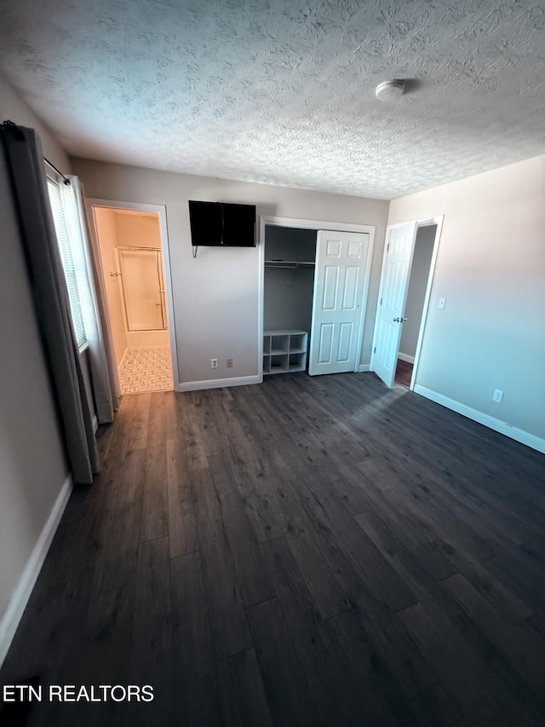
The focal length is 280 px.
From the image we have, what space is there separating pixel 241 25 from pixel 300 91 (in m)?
0.52

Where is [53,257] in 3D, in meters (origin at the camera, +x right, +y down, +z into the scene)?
(-1.28, -0.62, 1.64)

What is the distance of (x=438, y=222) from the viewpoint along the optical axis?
10.8ft

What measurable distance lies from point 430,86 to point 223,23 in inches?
42.9

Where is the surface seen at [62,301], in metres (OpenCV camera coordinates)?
(-1.30, -0.39, 1.75)

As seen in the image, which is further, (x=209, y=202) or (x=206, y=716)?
(x=209, y=202)

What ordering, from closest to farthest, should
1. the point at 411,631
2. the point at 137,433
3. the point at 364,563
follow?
the point at 411,631 < the point at 364,563 < the point at 137,433

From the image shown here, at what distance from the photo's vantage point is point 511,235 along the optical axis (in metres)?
2.62

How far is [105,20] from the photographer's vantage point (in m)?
1.14

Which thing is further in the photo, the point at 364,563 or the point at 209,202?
the point at 209,202

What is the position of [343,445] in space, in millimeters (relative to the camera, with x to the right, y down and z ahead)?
(648, 745, 2559)

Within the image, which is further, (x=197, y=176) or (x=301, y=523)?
(x=197, y=176)

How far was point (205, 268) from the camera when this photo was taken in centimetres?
333

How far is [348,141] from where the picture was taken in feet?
7.11

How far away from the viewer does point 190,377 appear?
362cm

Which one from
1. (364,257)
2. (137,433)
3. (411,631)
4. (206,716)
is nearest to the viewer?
(206,716)

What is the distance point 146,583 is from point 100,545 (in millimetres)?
397

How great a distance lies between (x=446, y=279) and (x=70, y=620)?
4.11 metres

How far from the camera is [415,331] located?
196 inches

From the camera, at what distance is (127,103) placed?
1.72m

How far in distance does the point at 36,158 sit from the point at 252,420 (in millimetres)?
2469

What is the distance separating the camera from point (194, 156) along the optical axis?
2.53 metres

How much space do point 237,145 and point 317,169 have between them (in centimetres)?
89
